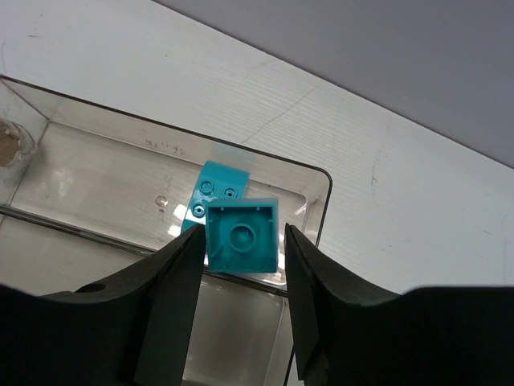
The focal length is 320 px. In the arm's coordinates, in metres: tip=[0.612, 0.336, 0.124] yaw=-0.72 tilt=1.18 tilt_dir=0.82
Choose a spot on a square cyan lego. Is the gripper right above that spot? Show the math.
Square cyan lego: pixel (241, 236)
Going straight down, the gripper lands at: (243, 236)
Gap right in the image ≈ -0.001 m
Gap up in the image ≈ 0.001 m
Image right, in the arm's axes = (cos(yaw), sin(yaw)) = (cos(-0.72), sin(-0.72)) = (0.752, -0.659)
Image up, in the arm's axes = (-sin(yaw), cos(yaw)) = (0.659, 0.752)
Move = gap right × image right + gap up × image up = -0.001 × (0.752, -0.659) + 0.001 × (0.659, 0.752) = (0.000, 0.001) m
Target = tip + move = (0.612, 0.336) + (0.000, 0.001) = (0.612, 0.337) m
Distance to move = √(0.000² + 0.001²) = 0.001 m
Lined up (within 0.02 m)? 0.001 < 0.02, so yes
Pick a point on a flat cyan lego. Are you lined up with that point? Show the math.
Flat cyan lego: pixel (214, 187)
Going straight down, the gripper lands at: (243, 236)
Gap right in the image ≈ -0.019 m
Gap up in the image ≈ 0.039 m
Image right, in the arm's axes = (cos(yaw), sin(yaw)) = (cos(-0.72), sin(-0.72)) = (0.752, -0.659)
Image up, in the arm's axes = (-sin(yaw), cos(yaw)) = (0.659, 0.752)
Move = gap right × image right + gap up × image up = -0.019 × (0.752, -0.659) + 0.039 × (0.659, 0.752) = (0.011, 0.042) m
Target = tip + move = (0.612, 0.336) + (0.011, 0.042) = (0.623, 0.378) m
Distance to move = √(0.011² + 0.042²) = 0.043 m
Lined up (within 0.02 m)? 0.043 ≥ 0.02, so no
